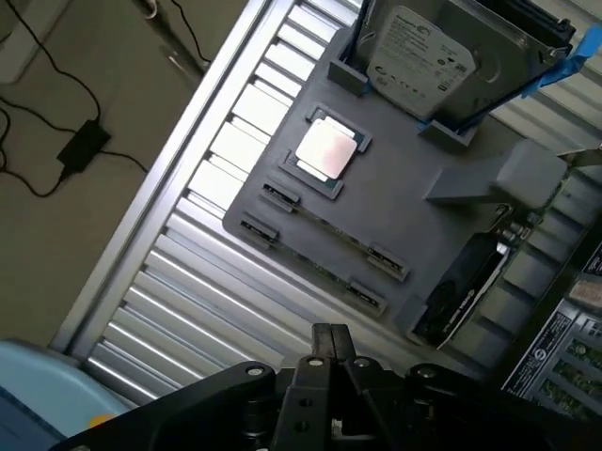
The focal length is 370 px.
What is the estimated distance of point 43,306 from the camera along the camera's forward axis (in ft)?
4.08

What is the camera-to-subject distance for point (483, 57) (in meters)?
0.20

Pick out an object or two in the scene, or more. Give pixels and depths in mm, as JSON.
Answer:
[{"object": "ram", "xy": [324, 228], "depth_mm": 329}]

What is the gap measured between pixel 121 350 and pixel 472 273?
31.5cm

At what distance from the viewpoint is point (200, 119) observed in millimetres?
340

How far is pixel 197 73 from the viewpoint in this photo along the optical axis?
766mm

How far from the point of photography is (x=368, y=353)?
340 millimetres

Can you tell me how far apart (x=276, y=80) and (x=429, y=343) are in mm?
255

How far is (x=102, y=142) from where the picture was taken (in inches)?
46.91

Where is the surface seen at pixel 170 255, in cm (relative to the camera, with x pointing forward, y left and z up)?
(34.4, 12.0, -2.3)

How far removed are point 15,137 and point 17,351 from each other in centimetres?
122.2

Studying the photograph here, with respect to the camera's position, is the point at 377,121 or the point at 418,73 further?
the point at 377,121

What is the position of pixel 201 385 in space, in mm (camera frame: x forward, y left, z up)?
(94, 25, -40)

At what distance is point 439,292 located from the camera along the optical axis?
0.962ft

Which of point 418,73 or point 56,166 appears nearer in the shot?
point 418,73

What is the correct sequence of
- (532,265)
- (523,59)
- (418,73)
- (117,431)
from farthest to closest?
(532,265) → (418,73) → (523,59) → (117,431)

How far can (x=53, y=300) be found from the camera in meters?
1.24

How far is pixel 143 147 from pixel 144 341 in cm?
99.1
